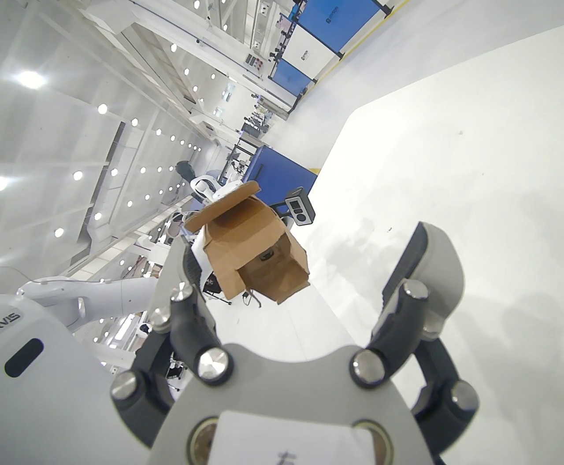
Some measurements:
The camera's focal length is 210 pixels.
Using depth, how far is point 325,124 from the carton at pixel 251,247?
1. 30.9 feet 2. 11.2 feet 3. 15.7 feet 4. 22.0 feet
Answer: 2
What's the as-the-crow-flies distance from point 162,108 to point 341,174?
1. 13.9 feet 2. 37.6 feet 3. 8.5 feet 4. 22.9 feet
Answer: 4
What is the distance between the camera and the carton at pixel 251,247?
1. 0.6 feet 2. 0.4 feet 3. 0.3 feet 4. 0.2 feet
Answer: 1
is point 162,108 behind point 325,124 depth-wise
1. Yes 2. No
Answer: 1
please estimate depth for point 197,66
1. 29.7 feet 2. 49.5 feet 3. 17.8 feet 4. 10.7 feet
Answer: 3
